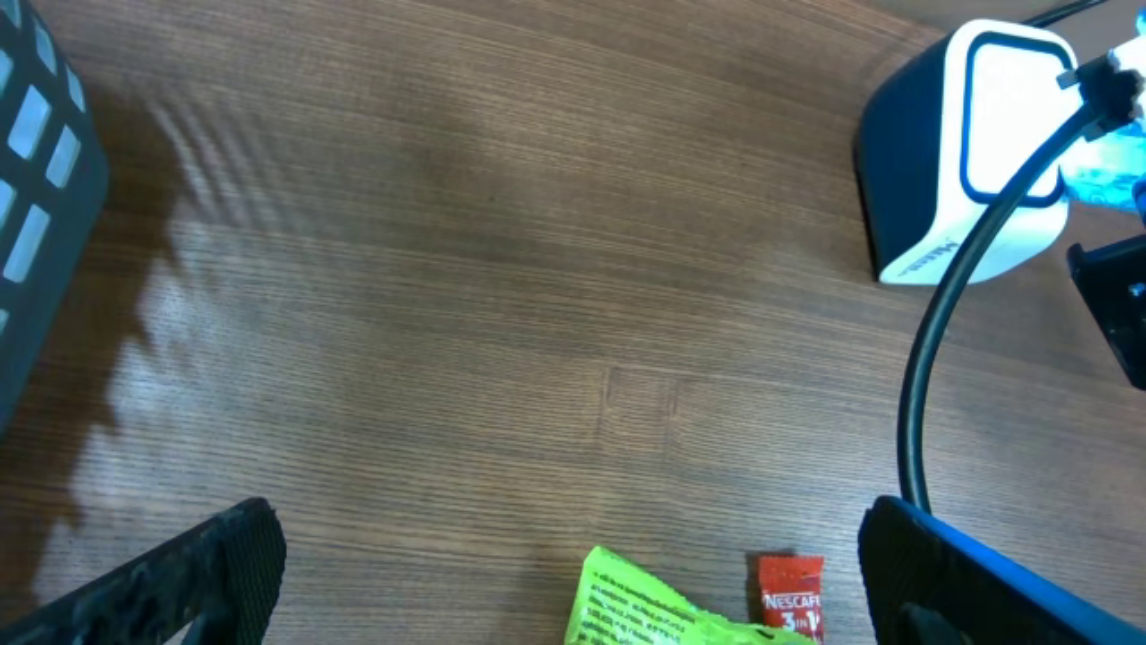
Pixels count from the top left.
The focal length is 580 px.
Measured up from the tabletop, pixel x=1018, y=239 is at 2.3 inches.
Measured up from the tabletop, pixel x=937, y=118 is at 2.9 inches.
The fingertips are 7.2 inches off the tabletop.
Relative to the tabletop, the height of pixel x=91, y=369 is 0.0 inches.
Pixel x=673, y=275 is 0.0 inches above the tabletop.
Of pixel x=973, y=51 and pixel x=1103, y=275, pixel x=973, y=51 is lower.
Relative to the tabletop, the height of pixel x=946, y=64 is 3.3 inches.
